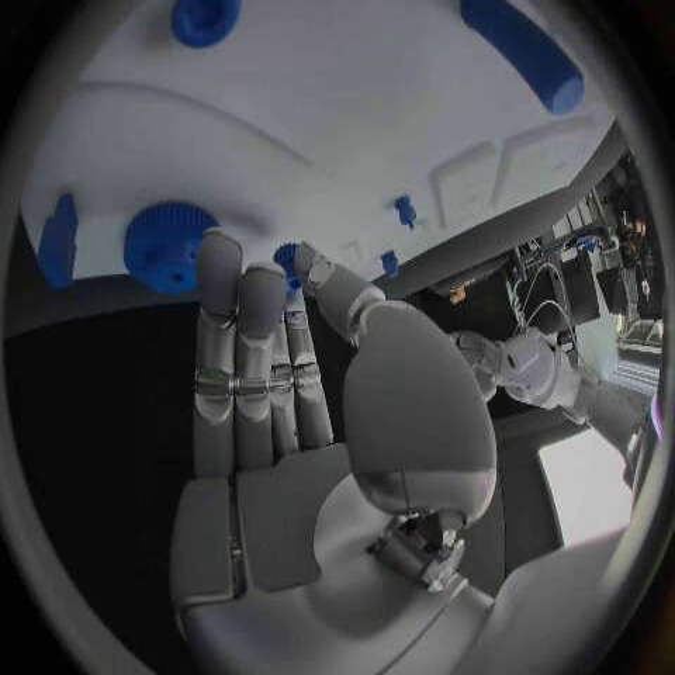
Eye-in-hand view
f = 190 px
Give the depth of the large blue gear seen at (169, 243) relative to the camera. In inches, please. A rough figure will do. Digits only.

3

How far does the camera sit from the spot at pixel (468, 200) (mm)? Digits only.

132

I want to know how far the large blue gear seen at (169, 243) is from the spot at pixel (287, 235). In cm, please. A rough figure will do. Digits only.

9

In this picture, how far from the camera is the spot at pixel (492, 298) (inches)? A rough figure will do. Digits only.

79

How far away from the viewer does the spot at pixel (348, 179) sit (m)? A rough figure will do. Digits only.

0.10

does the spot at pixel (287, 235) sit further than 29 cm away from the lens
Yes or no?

no

